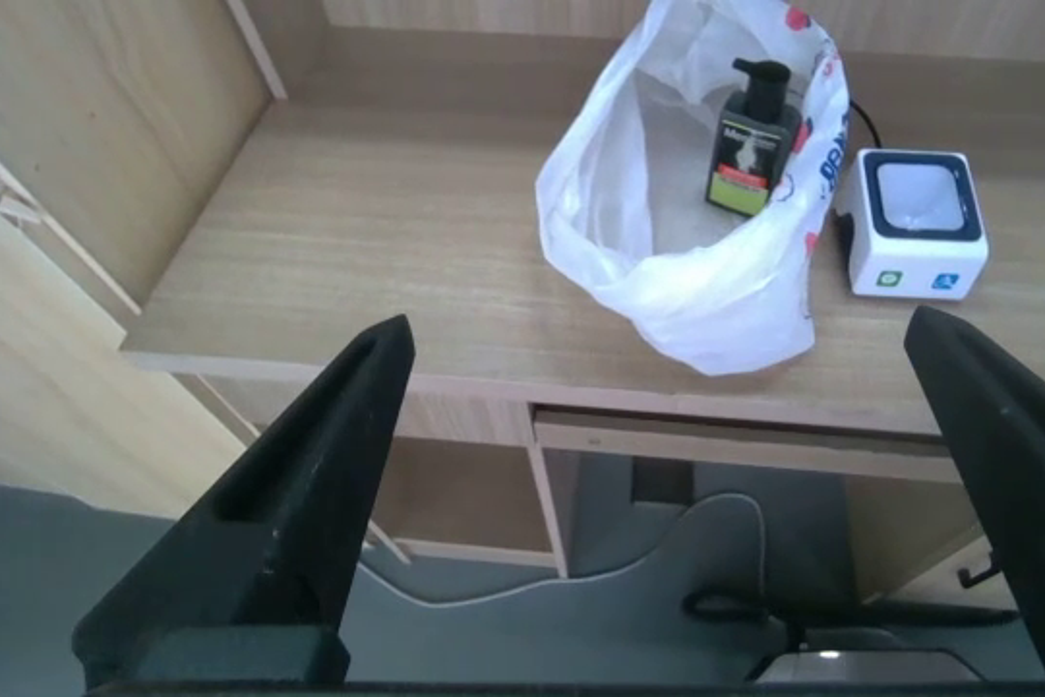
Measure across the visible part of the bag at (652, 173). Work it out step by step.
Physical size ≈ 21.8 cm
Endpoints: (550, 157), (827, 201)
Size in the image = √((827 − 550)² + (201 − 157)²) = 280 px
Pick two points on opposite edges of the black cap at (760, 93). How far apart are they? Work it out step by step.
Physical size ≈ 4.3 cm
Endpoints: (759, 120), (763, 60)
Size in the image = √((763 − 759)² + (120 − 60)²) = 60 px
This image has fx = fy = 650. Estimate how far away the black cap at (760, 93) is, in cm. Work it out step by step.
Depth = focal length × physical size / size in the image = 650 × 4.3 / 60 = 46.6 cm
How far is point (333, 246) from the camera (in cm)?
56.1
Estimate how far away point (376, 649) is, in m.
1.04
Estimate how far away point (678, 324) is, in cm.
43.8
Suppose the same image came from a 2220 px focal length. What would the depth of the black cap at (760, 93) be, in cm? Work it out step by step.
Depth = focal length × physical size / size in the image = 2220 × 4.3 / 60 = 159.1 cm
